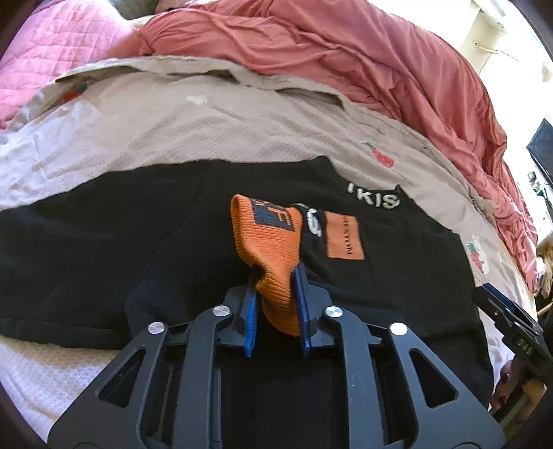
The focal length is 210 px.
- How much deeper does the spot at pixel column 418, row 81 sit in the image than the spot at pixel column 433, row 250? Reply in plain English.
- From the viewpoint, the spot at pixel column 418, row 81 is farther than the spot at pixel column 433, row 250 by approximately 5.9 inches.
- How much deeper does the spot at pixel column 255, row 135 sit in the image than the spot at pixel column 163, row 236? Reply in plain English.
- From the viewpoint, the spot at pixel column 255, row 135 is farther than the spot at pixel column 163, row 236 by approximately 4.5 inches.
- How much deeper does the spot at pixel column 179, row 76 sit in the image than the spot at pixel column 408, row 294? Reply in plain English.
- From the viewpoint, the spot at pixel column 179, row 76 is farther than the spot at pixel column 408, row 294 by approximately 4.6 inches.
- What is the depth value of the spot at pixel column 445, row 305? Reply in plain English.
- The camera is separated from the spot at pixel column 445, row 305 by 7.0 inches.
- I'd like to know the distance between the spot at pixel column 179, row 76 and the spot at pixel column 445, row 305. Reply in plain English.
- The vector from the spot at pixel column 179, row 76 to the spot at pixel column 445, row 305 has a length of 20.9 inches.
